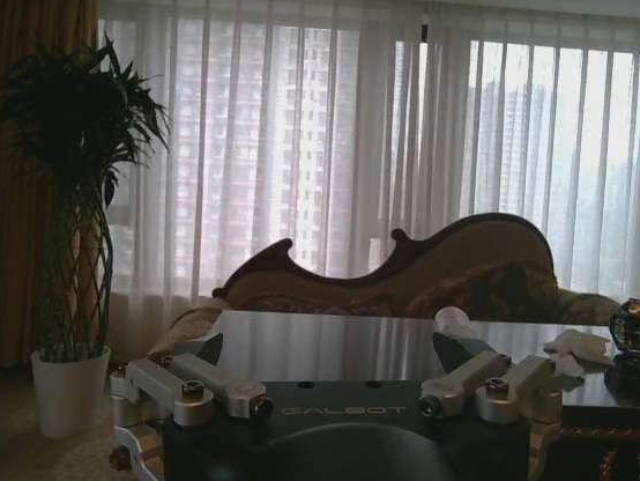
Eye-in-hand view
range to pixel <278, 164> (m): 2.74
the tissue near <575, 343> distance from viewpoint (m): 0.80
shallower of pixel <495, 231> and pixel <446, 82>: pixel <495, 231>
